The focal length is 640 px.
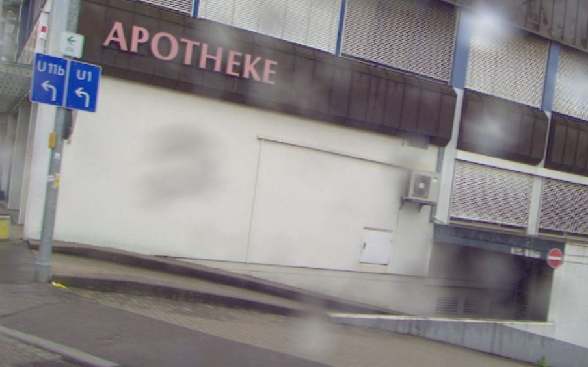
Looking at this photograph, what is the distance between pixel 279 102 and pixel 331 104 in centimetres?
137

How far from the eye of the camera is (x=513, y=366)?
10.8 m

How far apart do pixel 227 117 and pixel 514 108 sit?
848 centimetres

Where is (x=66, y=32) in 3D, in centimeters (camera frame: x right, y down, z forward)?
(-299, -192, 887)

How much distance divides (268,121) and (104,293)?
7.11 metres

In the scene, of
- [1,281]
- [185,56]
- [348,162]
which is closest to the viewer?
[1,281]

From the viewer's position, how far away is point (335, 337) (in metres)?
8.83

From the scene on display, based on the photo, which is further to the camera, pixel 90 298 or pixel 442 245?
pixel 442 245

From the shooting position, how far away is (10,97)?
18.4m

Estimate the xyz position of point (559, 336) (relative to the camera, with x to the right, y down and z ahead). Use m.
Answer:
(5.65, 3.13, 13.20)

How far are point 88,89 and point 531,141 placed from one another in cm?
1353

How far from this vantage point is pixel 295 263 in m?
15.6

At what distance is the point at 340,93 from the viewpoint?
15594 mm

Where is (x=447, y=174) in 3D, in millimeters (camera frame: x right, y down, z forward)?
(4201, -242, 17351)

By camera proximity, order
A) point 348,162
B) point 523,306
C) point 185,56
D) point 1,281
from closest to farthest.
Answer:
point 1,281 → point 185,56 → point 348,162 → point 523,306

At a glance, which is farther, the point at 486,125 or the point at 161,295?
the point at 486,125

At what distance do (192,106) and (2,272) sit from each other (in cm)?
656

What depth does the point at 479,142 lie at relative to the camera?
1756 cm

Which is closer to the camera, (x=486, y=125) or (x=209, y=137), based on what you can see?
(x=209, y=137)

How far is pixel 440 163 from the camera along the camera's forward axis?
17.3m

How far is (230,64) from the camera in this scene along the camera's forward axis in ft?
46.7

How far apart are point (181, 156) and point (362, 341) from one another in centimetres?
696

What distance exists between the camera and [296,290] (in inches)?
608
